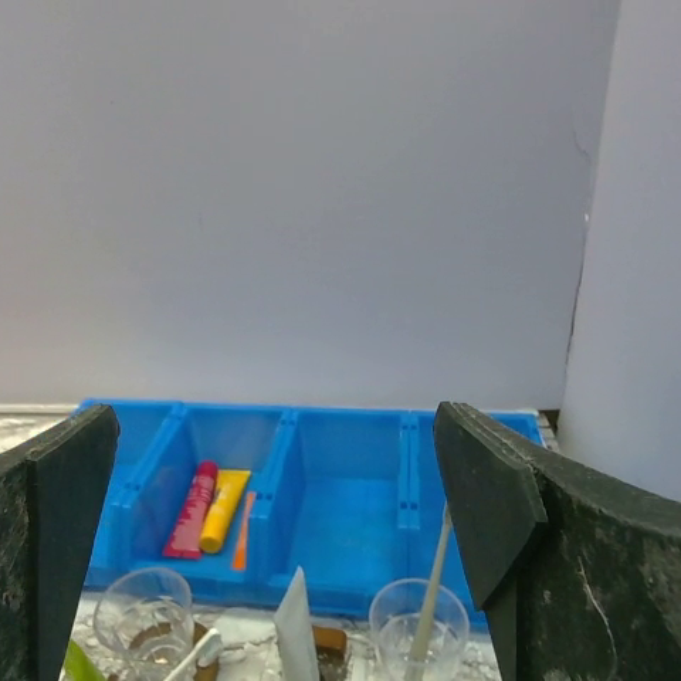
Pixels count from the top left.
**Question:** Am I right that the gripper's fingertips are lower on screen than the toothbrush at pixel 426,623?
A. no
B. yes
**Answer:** A

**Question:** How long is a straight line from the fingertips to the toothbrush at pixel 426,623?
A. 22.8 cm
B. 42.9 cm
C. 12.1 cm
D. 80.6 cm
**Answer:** B

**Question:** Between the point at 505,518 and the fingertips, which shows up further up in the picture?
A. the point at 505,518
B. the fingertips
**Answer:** B

